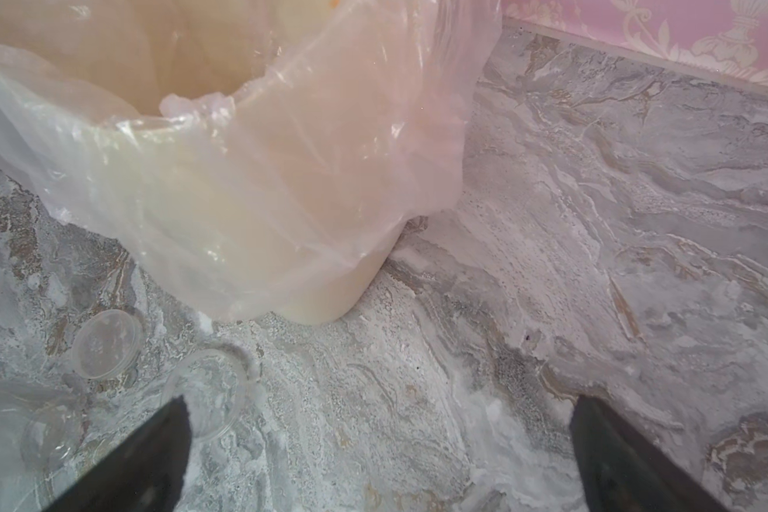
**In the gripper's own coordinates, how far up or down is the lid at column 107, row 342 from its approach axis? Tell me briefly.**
It's 18 centimeters down.

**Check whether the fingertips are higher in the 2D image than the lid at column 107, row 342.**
Nope.

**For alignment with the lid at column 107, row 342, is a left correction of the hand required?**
yep

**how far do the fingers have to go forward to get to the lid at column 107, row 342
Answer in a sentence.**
Depth-wise, along the approach, the lid at column 107, row 342 lies in front of the fingers by 20 centimeters.

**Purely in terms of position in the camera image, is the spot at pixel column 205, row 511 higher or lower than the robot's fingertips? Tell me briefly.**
In the camera image, the spot at pixel column 205, row 511 appears lower than the robot's fingertips.

